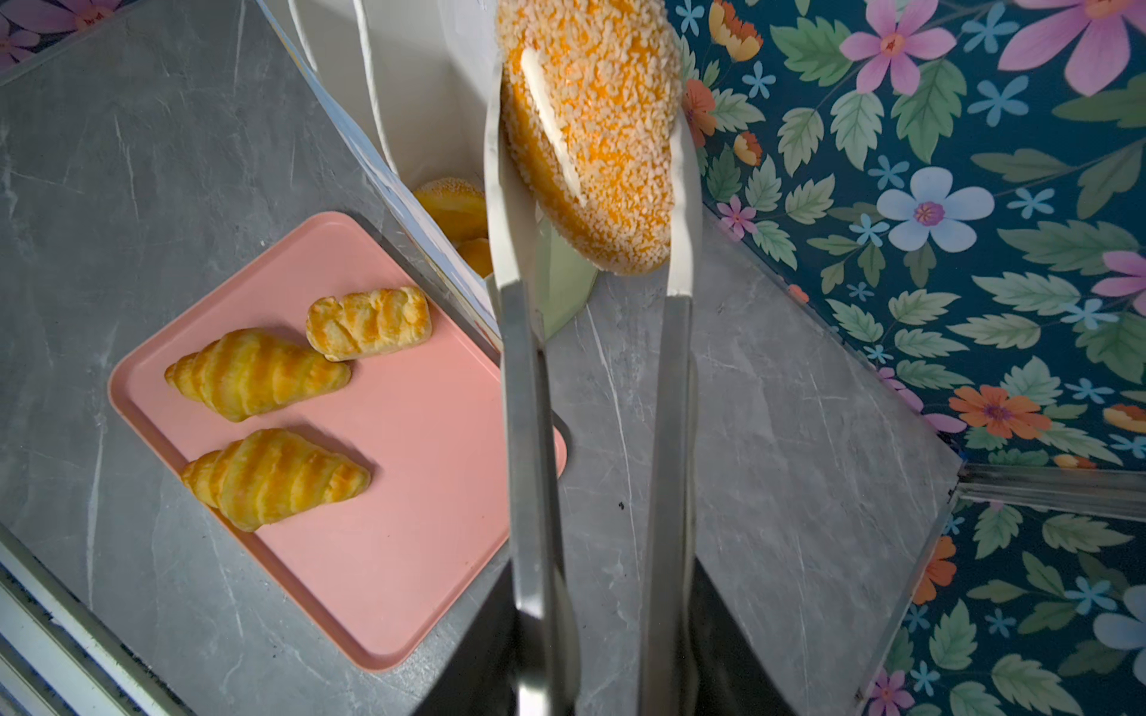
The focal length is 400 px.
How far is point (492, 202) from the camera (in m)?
0.097
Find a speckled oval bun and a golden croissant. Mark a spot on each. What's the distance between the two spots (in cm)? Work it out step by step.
Speckled oval bun: at (602, 46), depth ≈ 9.3 cm
Golden croissant: at (252, 374), depth ≈ 37.0 cm
Offset in the image plane ≈ 33.4 cm
Depth offset = 37.0 - 9.3 = 27.7 cm
Distance = √(offset in the image plane² + depth offset²) = √(33.4² + 27.7²) = 43.4 cm
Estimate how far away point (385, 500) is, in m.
0.407
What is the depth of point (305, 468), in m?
0.370
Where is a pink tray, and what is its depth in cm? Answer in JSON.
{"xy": [376, 560], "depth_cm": 39.5}
